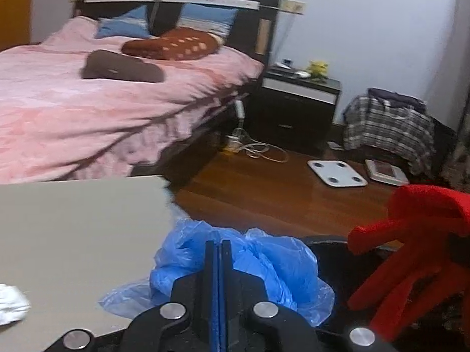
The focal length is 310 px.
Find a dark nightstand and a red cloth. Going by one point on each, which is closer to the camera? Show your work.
Dark nightstand: pixel (290, 111), depth ≈ 183.6 cm
Red cloth: pixel (424, 213), depth ≈ 15.9 cm
Compare the depths: 15.9 < 183.6
Closer: red cloth
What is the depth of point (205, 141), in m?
1.500
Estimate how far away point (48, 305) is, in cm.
26.0
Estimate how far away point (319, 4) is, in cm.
182.5
